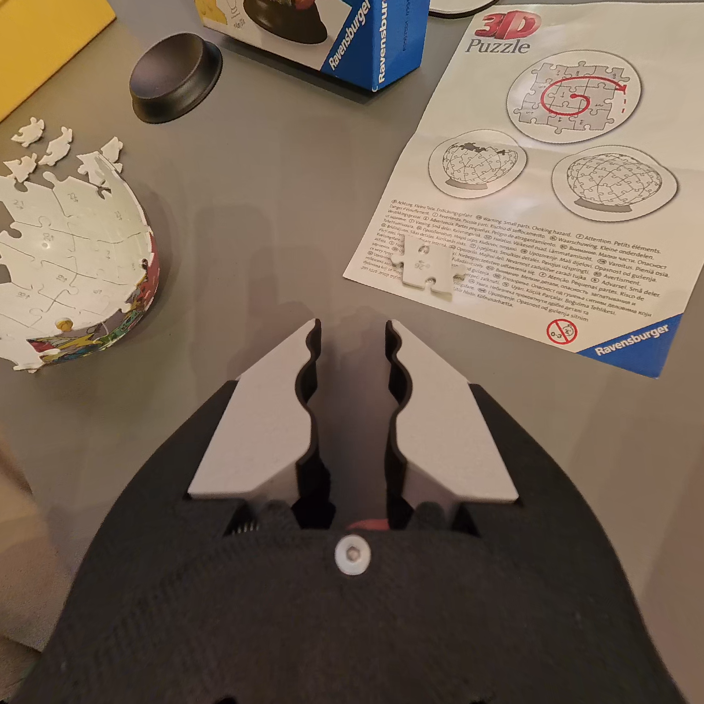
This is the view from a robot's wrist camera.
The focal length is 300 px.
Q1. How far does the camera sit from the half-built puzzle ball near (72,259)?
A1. approximately 20.2 cm

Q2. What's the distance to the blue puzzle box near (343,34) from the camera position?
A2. approximately 17.2 cm

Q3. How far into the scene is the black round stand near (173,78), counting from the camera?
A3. approximately 24.0 cm

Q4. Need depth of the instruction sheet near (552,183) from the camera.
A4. approximately 15.4 cm

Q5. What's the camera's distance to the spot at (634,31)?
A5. approximately 16.4 cm

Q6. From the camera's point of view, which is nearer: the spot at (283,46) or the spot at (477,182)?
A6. the spot at (477,182)

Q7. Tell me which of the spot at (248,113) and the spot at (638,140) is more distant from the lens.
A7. the spot at (248,113)

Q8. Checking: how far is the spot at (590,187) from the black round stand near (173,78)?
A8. approximately 31.3 cm

